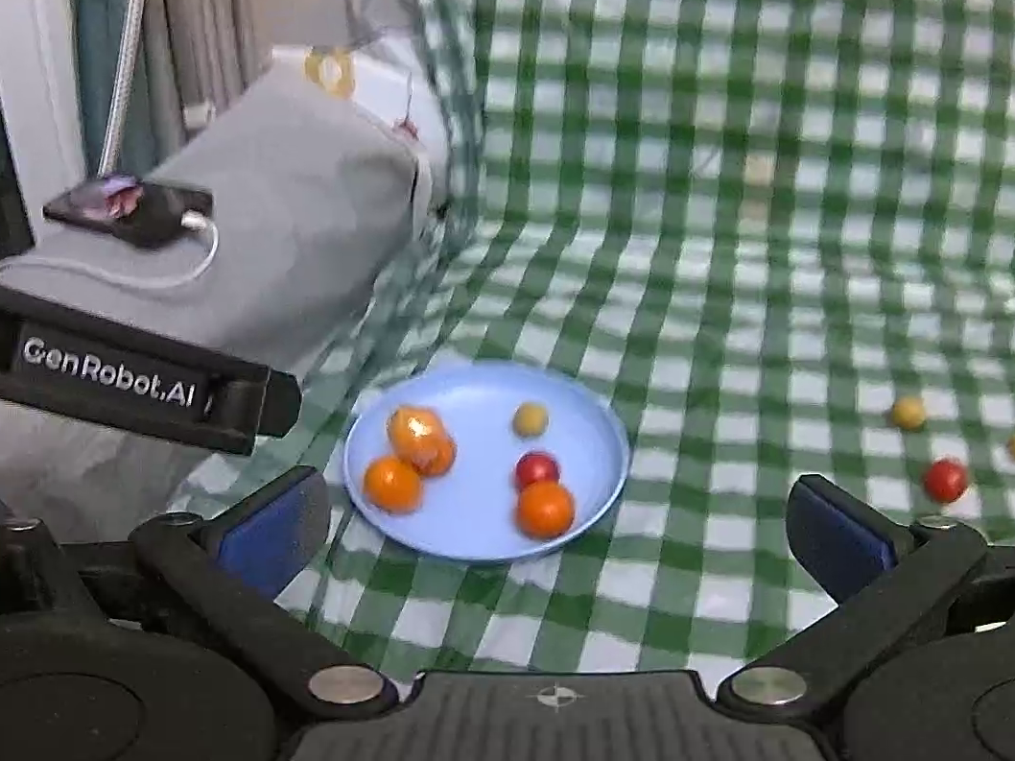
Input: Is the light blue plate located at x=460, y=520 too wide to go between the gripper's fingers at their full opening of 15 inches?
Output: No
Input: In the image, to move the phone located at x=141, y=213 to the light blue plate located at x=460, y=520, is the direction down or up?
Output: Down
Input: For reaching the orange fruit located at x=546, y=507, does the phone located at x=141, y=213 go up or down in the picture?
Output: Down
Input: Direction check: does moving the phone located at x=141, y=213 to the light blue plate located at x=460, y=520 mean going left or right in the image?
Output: Right
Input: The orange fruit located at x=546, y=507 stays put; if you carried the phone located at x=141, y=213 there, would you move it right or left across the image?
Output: Right
